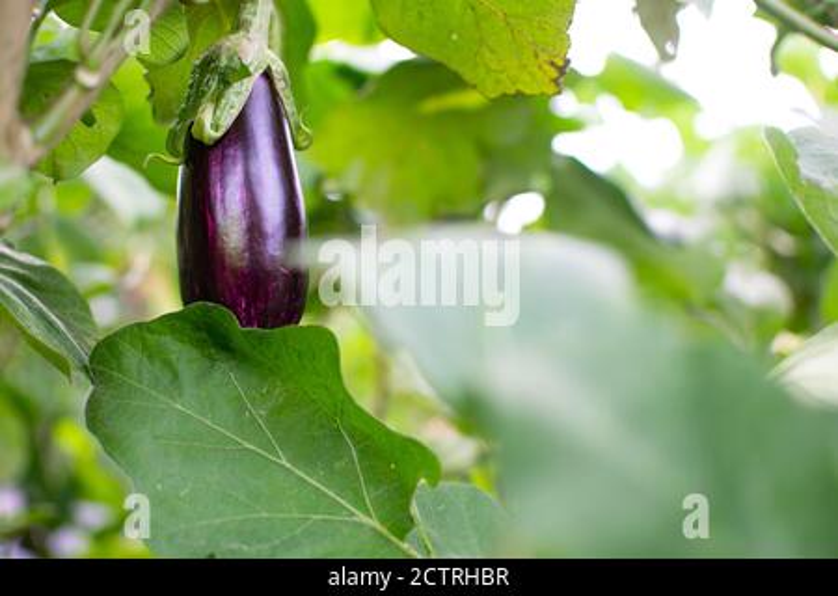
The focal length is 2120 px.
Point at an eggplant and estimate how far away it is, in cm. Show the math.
Position in the image: (244, 216)
Edge pixels: (243, 325), (257, 77)
Apparent span = √((257 − 243)² + (325 − 77)²) = 248 px
Physical span ≈ 13.9 cm
Depth = focal length × physical span / apparent span = 2120 × 13.9 / 248 = 118.8 cm
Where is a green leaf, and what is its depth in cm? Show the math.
Position in the image: (252, 440)
Edge pixels: (92, 362), (408, 522)
Apparent span = √((408 − 92)² + (522 − 362)²) = 354 px
Physical span ≈ 19.3 cm
Depth = focal length × physical span / apparent span = 2120 × 19.3 / 354 = 115.6 cm
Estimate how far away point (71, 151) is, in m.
1.339
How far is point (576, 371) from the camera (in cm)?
83.4
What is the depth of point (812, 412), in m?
0.853
